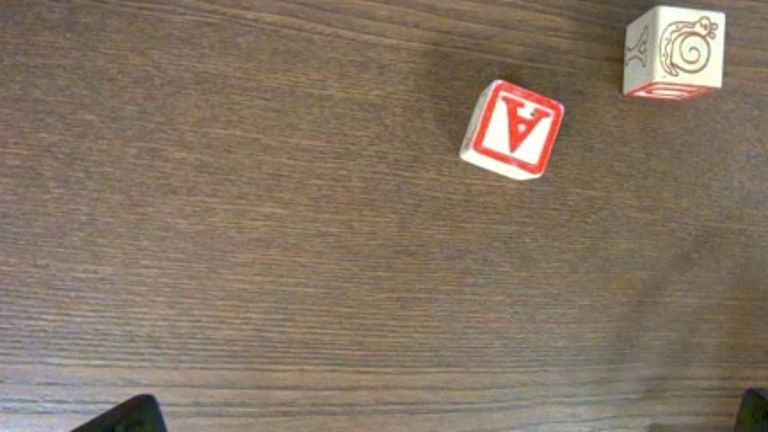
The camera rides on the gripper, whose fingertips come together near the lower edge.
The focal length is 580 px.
Distance from the fingertips to the snail-print block at pixel column 676, row 38: 19.5 cm.
In the gripper's forward direction, the gap from the tips to the red-faced cube at pixel column 514, row 127 measures 14.5 cm.
You point straight at the red-faced cube at pixel column 514, row 127 after moving 2.4 cm right and 0.6 cm up.
